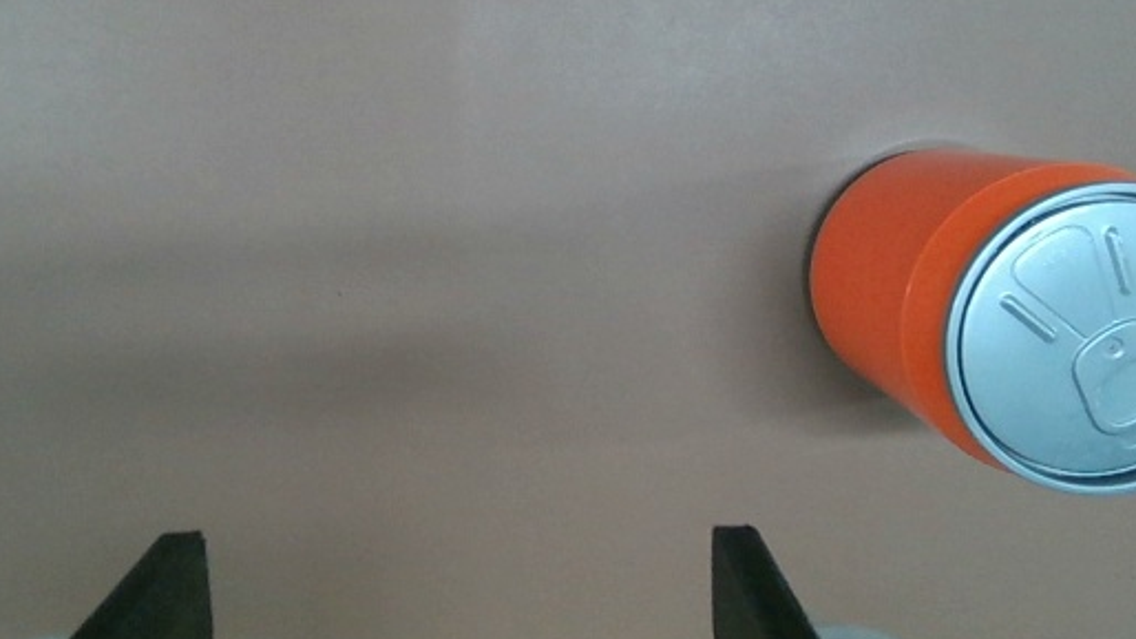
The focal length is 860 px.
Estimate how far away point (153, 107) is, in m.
0.63
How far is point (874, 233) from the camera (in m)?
0.54
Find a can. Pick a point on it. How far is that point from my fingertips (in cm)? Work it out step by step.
Where the fingertips would meet: pixel (462, 540), depth ≈ 16.4 cm
Can: pixel (1031, 301), depth ≈ 43.5 cm
Forward = object depth − fingertip depth = 43.5 − 16.4 = 27.1 cm
Right of the fingertips ≈ 27.3 cm
Down from the fingertips ≈ -2.2 cm
Total distance = √(forward² + right² + down²) = √(27.1² + 27.3² + (-2.2)²) = 38.5 cm
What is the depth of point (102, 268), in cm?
64.7
